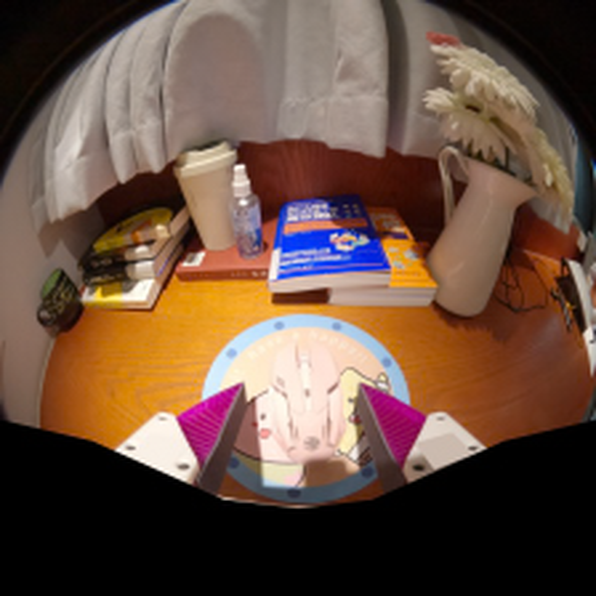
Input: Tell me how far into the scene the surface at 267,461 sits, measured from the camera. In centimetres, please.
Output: 17.5 centimetres.
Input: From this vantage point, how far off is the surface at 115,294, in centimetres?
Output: 29.7 centimetres.
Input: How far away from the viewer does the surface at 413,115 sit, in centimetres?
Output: 19.5 centimetres.
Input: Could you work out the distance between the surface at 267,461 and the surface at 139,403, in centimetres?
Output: 16.6 centimetres.
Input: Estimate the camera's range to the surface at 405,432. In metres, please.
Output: 0.090 metres.
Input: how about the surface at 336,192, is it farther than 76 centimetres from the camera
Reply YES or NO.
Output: NO.
